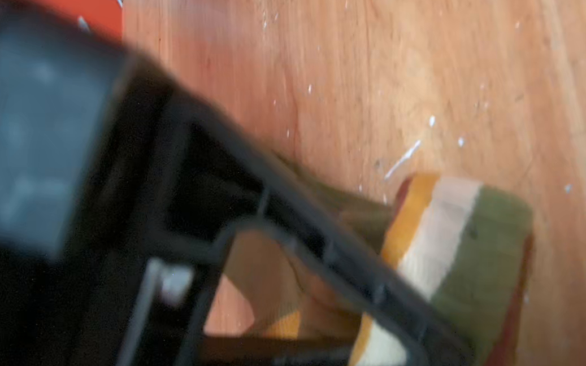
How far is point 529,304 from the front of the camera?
0.094 meters

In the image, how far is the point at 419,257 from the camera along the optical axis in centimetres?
8.2

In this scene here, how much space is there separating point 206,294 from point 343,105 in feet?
0.411

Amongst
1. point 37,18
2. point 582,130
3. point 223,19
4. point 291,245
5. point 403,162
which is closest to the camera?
point 37,18

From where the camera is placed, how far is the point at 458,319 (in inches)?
3.06

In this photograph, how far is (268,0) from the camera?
0.812 feet

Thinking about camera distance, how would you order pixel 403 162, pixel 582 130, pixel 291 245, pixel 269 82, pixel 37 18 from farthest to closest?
pixel 269 82 > pixel 403 162 > pixel 582 130 > pixel 291 245 > pixel 37 18

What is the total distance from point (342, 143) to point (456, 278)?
0.103 metres

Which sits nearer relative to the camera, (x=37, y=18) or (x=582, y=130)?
(x=37, y=18)

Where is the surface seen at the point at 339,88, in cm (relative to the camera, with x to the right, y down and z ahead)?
(2.3, -4.0, 17.8)

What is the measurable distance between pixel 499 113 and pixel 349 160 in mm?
70

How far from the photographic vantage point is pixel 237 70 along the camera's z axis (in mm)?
281

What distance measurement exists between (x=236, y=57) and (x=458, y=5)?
0.183m

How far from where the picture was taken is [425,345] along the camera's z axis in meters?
0.076

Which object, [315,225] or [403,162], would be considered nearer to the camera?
[315,225]

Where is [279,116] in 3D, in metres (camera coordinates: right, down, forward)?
(-0.005, -0.034, 0.225)

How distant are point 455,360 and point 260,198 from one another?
0.181 feet

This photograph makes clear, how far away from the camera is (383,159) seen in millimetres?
149

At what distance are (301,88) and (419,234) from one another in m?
0.137

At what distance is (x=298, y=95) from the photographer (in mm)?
209

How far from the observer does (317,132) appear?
0.626 ft

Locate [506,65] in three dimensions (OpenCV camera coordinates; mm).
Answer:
(64, -33, 108)

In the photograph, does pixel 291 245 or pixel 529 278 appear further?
pixel 529 278
